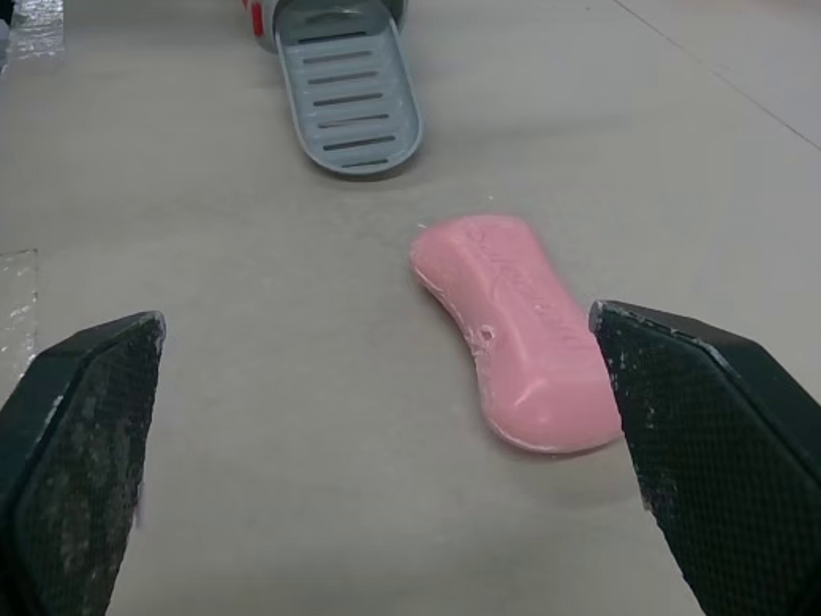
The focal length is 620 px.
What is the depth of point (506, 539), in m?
0.155
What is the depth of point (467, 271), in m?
0.203
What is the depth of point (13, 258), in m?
0.220
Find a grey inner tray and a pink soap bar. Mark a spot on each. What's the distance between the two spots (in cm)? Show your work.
Grey inner tray: pixel (337, 37), depth ~ 29.5 cm
Pink soap bar: pixel (541, 372), depth ~ 17.3 cm
Offset in the image plane ~ 15.0 cm
Depth offset = 29.5 - 17.3 = 12.2 cm
Total distance = sqrt(offset in the image plane**2 + depth offset**2) = sqrt(15.0**2 + 12.2**2) = 19.3 cm
